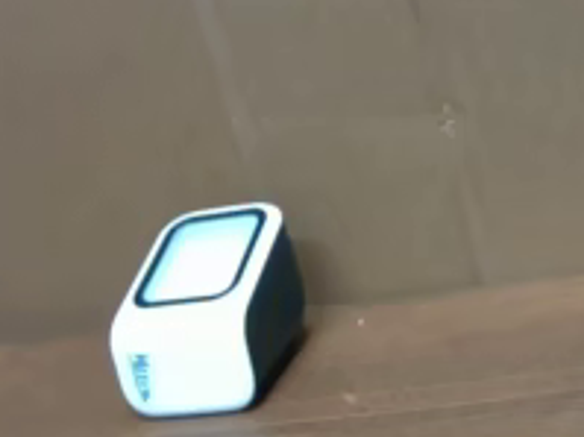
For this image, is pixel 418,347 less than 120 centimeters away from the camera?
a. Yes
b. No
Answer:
a.
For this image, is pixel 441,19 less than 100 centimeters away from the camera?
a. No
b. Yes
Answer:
b.
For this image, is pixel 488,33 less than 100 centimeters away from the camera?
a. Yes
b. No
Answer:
a.
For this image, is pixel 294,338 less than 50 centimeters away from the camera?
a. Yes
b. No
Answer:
b.
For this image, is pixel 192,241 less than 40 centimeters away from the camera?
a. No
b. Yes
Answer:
a.
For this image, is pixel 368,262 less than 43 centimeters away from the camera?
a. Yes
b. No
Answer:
b.
